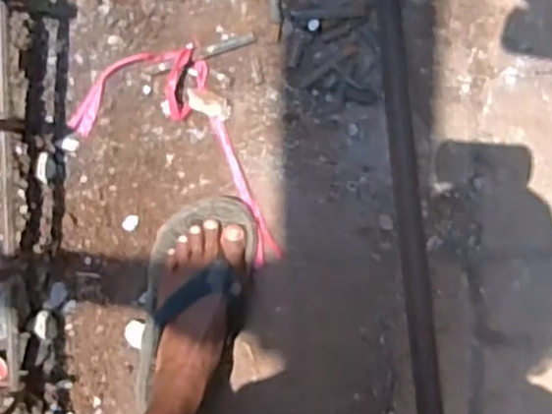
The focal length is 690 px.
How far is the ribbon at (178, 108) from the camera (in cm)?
81.2
